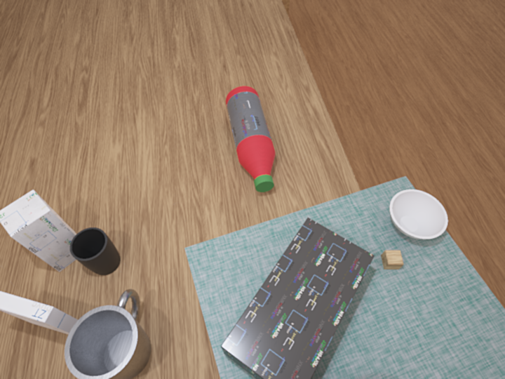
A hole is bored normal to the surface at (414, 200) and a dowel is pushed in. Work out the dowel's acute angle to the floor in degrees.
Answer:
33
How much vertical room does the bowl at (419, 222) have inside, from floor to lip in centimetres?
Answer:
3.5
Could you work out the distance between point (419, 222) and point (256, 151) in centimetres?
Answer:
27.7
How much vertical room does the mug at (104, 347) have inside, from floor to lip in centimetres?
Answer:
8.3
